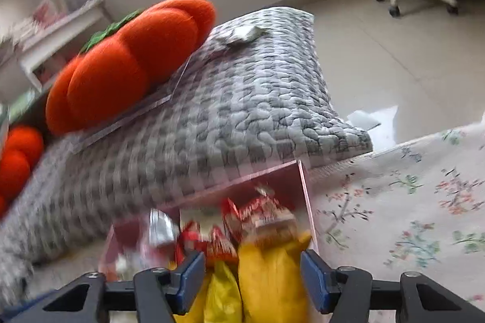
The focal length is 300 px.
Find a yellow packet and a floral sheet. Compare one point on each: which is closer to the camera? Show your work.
Yellow packet: at (222, 313), depth ≈ 20.1 cm
Floral sheet: at (462, 206), depth ≈ 22.2 cm
Compare the depths: 20.1 < 22.2
Closer: yellow packet
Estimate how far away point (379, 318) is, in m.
0.199
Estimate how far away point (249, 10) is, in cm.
178.7
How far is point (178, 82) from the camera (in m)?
0.477
